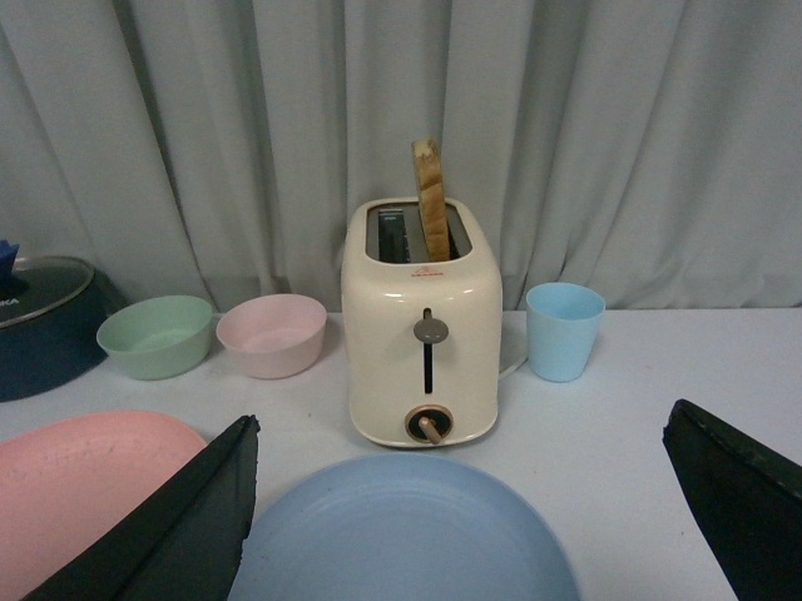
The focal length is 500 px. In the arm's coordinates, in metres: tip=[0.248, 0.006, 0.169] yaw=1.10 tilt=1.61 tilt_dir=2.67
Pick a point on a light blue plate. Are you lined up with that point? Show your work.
Light blue plate: pixel (401, 532)
Spot straight below the gripper: below the picture
Offset right in the picture ≈ -0.016 m
Offset up in the picture ≈ 0.164 m
Picture right, in the arm's axes = (cos(yaw), sin(yaw)) = (cos(1.10), sin(1.10)) = (0.454, 0.891)
Picture up, in the arm's axes = (-sin(yaw), cos(yaw)) = (-0.891, 0.454)
Move = offset right × picture right + offset up × picture up = -0.016 × (0.454, 0.891) + 0.164 × (-0.891, 0.454) = (-0.153, 0.060) m
Target = tip + move = (0.248, 0.006) + (-0.153, 0.060) = (0.095, 0.066) m
Length of the move = √((-0.153)² + 0.060²) = 0.164 m
Lined up (within 0.02 m)? 0.164 ≥ 0.02, so no
